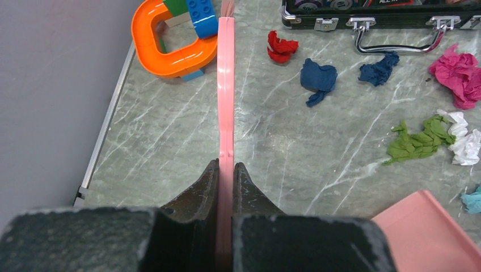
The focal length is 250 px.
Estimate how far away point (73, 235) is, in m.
0.033
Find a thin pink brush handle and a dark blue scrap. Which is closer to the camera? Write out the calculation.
Thin pink brush handle: at (226, 35), depth ≈ 12.0 cm
Dark blue scrap: at (376, 72), depth ≈ 32.1 cm
Depths: 12.0 < 32.1
Closer to the camera: thin pink brush handle
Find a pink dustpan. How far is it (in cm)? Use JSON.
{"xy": [431, 246], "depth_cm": 29.6}
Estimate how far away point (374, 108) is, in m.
0.331
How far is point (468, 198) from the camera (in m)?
0.289
